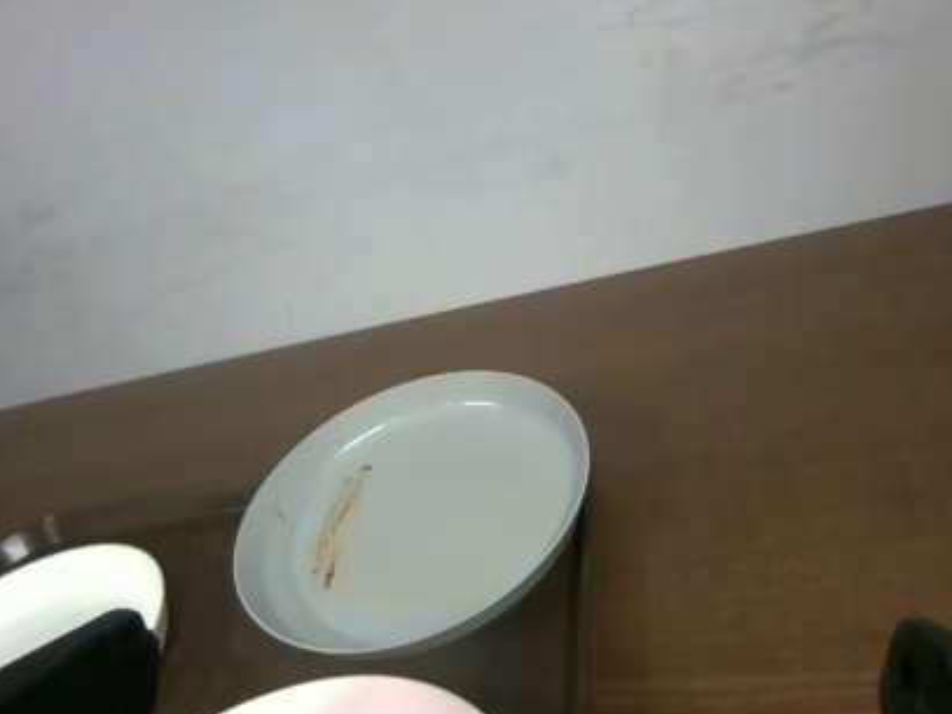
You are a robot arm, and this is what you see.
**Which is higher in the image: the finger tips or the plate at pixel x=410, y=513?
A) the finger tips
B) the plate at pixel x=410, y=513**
B

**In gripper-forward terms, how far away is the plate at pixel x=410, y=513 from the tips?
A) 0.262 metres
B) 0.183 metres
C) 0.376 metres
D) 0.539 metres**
A

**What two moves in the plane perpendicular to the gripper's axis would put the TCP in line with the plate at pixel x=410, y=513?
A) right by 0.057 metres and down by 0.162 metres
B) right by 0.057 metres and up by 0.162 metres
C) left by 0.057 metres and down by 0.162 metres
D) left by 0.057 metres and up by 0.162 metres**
C

